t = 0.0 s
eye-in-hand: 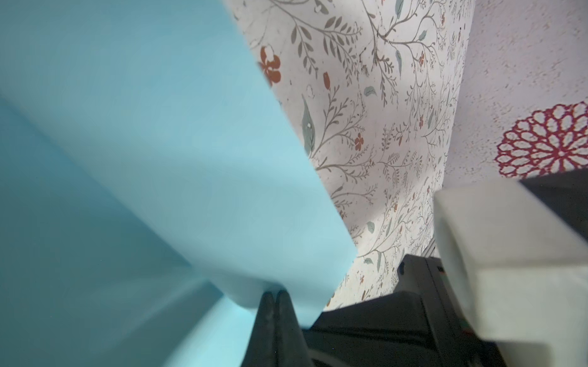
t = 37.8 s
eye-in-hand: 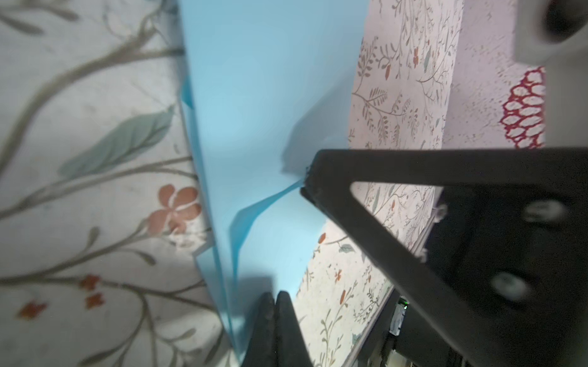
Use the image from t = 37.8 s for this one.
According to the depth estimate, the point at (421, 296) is 6.7 cm from the camera.
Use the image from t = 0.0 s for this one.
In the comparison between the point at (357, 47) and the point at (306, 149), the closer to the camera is the point at (306, 149).
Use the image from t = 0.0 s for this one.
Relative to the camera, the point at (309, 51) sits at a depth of 11.5 cm.
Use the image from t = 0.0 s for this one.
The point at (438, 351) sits 9.8 cm from the camera.
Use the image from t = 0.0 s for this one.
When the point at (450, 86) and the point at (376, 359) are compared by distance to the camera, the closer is the point at (376, 359).
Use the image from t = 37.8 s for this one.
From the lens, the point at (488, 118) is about 44.5 cm away.
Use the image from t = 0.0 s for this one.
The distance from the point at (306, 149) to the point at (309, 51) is 5.0 cm.
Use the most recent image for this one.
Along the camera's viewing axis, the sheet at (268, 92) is 7.9 cm out.
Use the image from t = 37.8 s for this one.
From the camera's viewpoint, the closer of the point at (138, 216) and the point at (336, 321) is the point at (138, 216).
